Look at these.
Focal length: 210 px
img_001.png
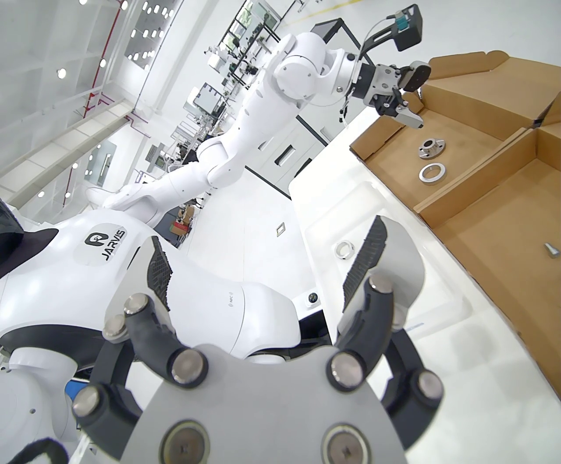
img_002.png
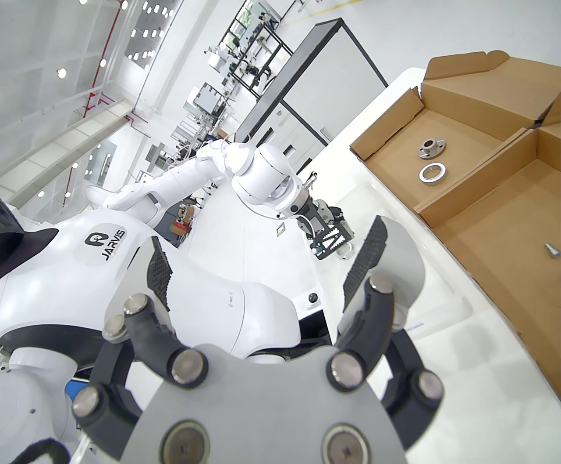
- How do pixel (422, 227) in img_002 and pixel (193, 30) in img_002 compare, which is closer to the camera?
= pixel (422, 227) in img_002
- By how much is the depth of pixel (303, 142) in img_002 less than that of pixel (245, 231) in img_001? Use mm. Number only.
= 2227
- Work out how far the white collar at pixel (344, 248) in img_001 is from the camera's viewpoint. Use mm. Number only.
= 536
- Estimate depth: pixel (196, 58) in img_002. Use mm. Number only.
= 4468
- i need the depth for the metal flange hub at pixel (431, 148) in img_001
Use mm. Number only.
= 450
